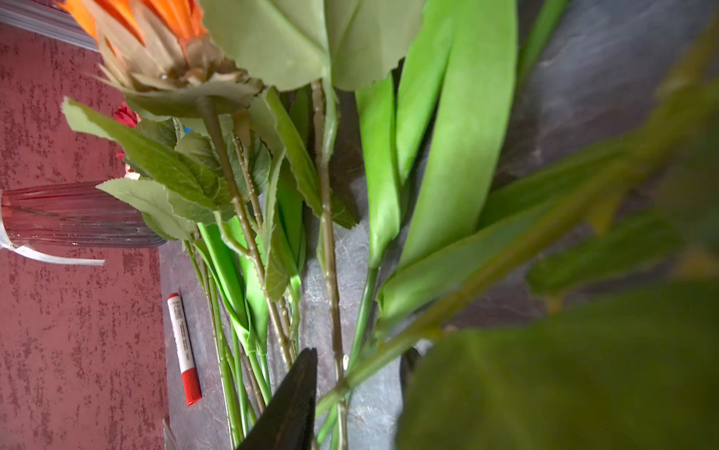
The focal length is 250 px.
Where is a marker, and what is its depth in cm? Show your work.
Location: (191, 383)
Endpoints: (174, 293), (194, 402)
Size in pixels = sqrt((194 - 174)**2 + (402 - 293)**2) = 111 px
Real size ~ 14.2 cm
Depth = focal length * real size / size in pixels = 250 * 14.2 / 111 = 32.0 cm
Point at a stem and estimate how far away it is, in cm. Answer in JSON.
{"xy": [206, 108], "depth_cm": 10.9}
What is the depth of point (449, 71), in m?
0.071
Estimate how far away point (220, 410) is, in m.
0.273
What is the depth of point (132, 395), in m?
0.488
